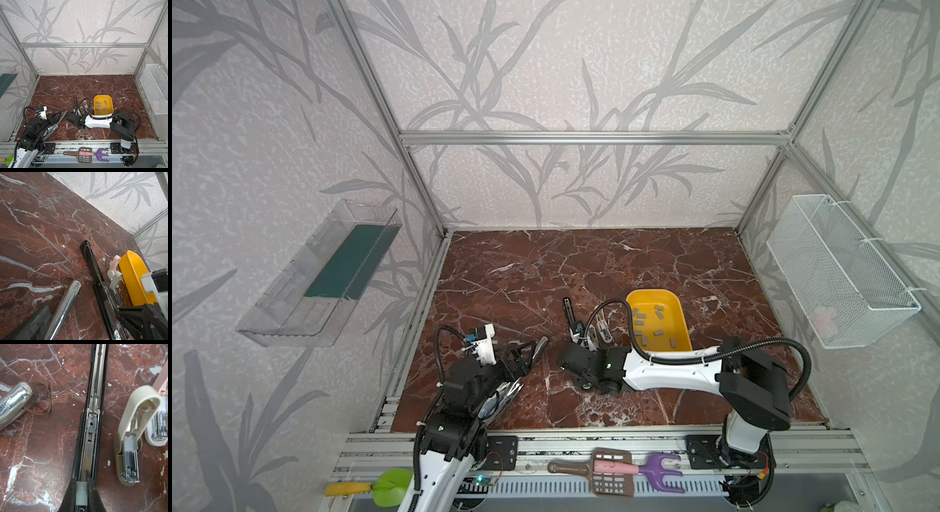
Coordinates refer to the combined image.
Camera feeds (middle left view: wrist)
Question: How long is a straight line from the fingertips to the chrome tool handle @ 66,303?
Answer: Around 10.4 cm.

